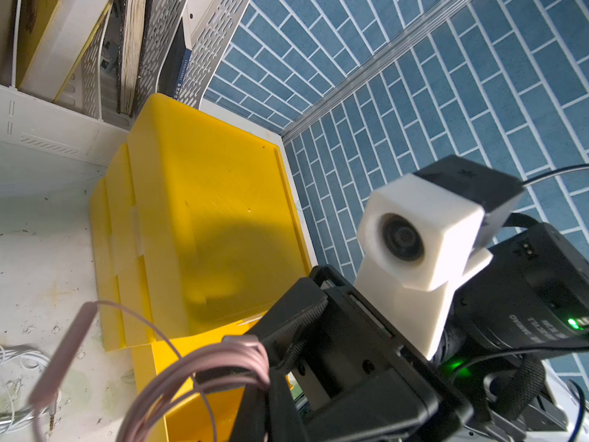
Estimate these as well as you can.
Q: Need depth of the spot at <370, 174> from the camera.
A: Approximately 77.6 centimetres.
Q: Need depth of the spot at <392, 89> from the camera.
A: Approximately 74.5 centimetres.
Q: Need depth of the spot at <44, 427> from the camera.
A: Approximately 21.9 centimetres.
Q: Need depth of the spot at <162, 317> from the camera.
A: Approximately 19.1 centimetres.
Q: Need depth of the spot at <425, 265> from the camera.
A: Approximately 9.5 centimetres.
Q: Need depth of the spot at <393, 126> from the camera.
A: Approximately 74.2 centimetres.
